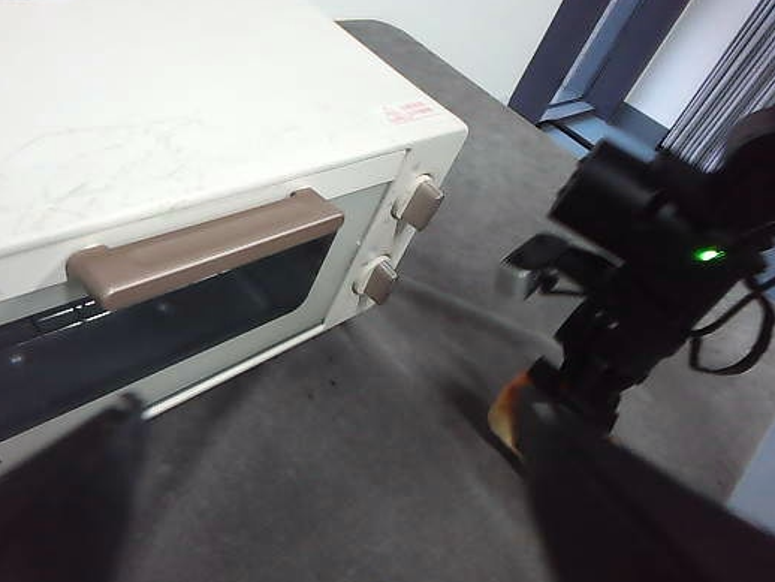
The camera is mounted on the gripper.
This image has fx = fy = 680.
Operator: In this picture, the handle at (132, 274) is left of the gripper or right?
Robot: left
Operator: In this picture, the cream-white boxy toaster oven at (121, 184) is left of the gripper or right?
Robot: left
Operator: how far till the fingertips are even with the cream-white boxy toaster oven at (121, 184)
(Unit: centimeters)
Robot: 17.0cm
Operator: fingertips to the handle at (132, 274), forward component along the tool axis only? (Unit: centimeters)
Robot: 13.9cm
